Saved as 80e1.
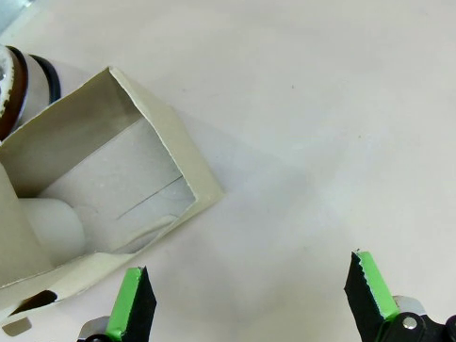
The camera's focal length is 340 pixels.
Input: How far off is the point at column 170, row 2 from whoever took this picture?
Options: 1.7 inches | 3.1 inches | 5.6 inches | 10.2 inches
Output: 10.2 inches
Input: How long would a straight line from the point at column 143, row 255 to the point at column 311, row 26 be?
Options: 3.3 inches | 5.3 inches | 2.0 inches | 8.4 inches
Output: 8.4 inches
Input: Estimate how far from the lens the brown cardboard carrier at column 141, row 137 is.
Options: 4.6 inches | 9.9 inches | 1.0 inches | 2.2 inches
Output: 9.9 inches
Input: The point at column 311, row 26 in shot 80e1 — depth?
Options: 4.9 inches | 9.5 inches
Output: 9.5 inches
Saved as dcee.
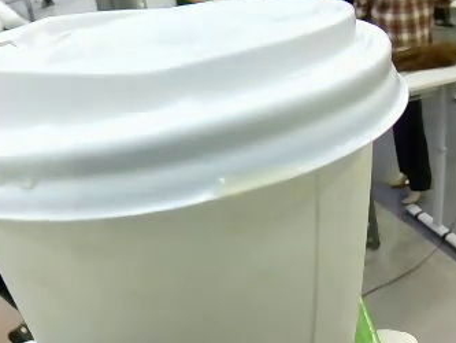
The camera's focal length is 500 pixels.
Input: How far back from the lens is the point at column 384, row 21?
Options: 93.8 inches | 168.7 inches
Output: 93.8 inches
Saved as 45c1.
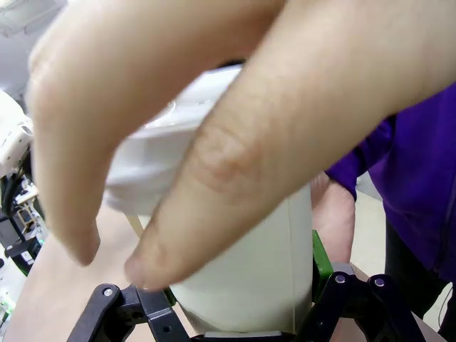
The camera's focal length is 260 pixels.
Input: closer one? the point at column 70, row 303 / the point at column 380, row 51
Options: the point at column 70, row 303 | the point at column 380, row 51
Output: the point at column 380, row 51
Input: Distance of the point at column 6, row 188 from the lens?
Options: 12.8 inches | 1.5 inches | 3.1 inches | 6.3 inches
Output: 12.8 inches
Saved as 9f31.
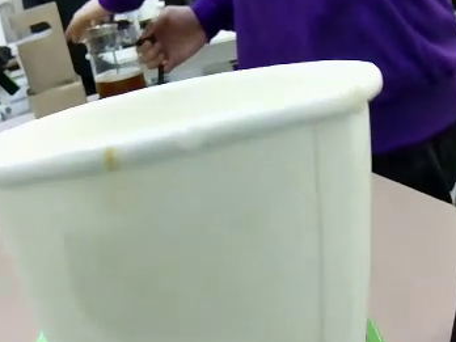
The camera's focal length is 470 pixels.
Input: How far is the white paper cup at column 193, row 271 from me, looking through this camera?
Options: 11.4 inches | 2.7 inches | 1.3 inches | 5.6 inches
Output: 2.7 inches
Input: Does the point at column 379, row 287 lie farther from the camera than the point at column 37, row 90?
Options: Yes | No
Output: No
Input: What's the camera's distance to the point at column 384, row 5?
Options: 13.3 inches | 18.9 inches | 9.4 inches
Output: 18.9 inches
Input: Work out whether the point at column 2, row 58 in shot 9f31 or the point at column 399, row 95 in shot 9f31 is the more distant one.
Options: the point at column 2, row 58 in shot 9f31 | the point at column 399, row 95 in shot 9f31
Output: the point at column 2, row 58 in shot 9f31
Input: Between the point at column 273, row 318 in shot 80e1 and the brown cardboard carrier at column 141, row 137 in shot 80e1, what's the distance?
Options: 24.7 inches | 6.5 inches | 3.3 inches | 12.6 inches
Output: 6.5 inches
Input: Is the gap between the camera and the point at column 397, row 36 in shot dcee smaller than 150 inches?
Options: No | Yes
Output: Yes
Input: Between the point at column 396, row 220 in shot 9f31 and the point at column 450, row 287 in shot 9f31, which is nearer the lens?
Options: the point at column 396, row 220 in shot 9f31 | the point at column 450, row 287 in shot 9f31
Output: the point at column 450, row 287 in shot 9f31
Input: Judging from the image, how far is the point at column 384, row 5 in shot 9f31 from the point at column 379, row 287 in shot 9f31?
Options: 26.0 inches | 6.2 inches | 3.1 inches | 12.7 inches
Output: 12.7 inches
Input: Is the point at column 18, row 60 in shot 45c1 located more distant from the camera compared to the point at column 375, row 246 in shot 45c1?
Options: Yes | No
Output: Yes
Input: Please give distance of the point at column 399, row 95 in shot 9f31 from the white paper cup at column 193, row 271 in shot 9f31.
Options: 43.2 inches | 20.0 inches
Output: 20.0 inches
